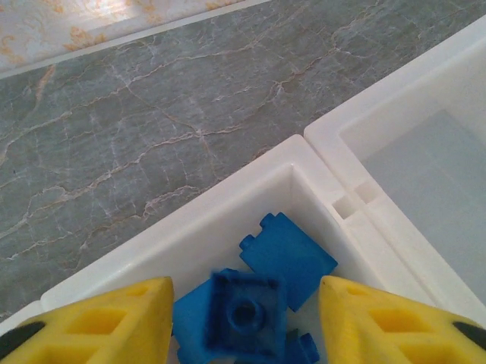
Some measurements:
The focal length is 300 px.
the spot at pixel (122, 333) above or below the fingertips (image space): Below
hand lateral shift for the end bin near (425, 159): Right: 11.2 cm
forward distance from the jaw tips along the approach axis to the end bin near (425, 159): 10.3 cm
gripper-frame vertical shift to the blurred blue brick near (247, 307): Down: 2.7 cm
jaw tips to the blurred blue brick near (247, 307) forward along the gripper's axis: 1.7 cm
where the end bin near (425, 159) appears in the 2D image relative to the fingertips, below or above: Above
